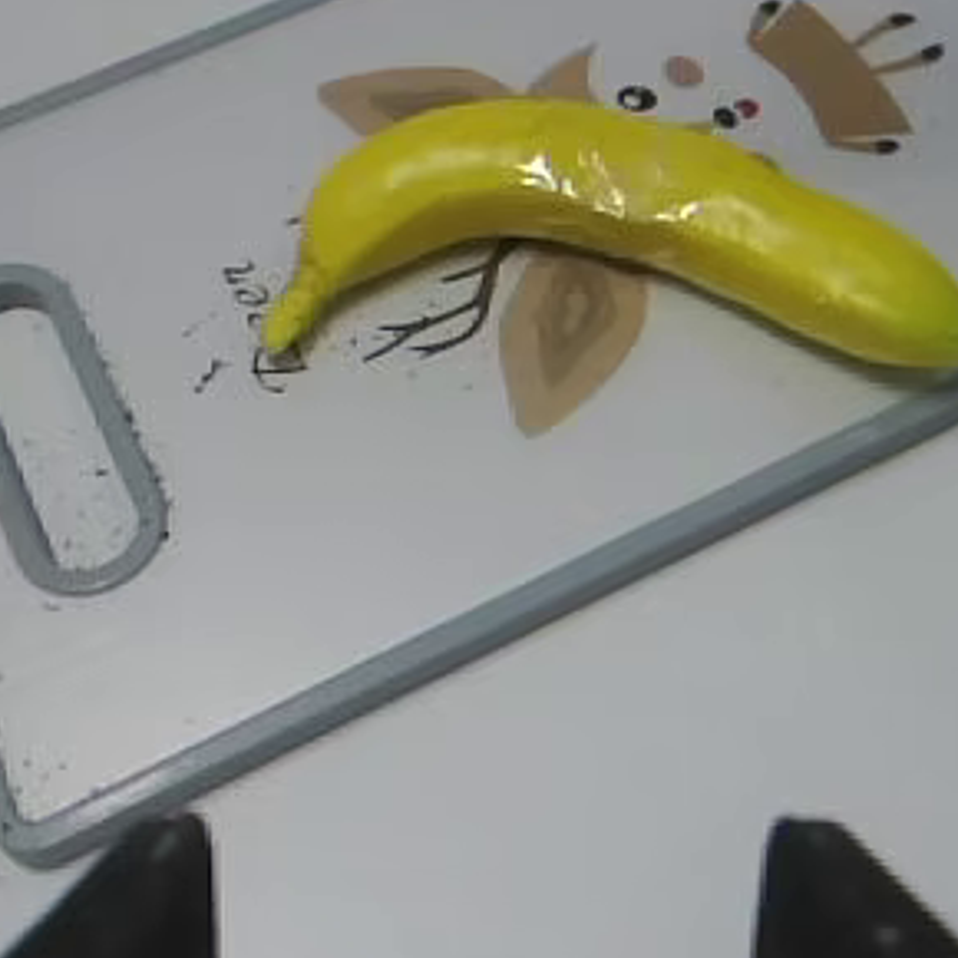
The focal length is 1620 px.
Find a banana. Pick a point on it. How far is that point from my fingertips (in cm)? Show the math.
Where the fingertips would meet: at (484, 949), depth ≈ 12.0 cm
Banana: at (602, 180), depth ≈ 40.8 cm
Ahead = object depth - fingertip depth = 40.8 - 12.0 = 28.8 cm
Right of the fingertips ≈ 3.5 cm
Down from the fingertips ≈ -11.6 cm
Straight-line distance = √(ahead² + right² + down²) = √(28.8² + 3.5² + (-11.6)²) = 31.2 cm
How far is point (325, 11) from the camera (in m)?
0.488
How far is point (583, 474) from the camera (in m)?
0.399
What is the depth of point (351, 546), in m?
0.396
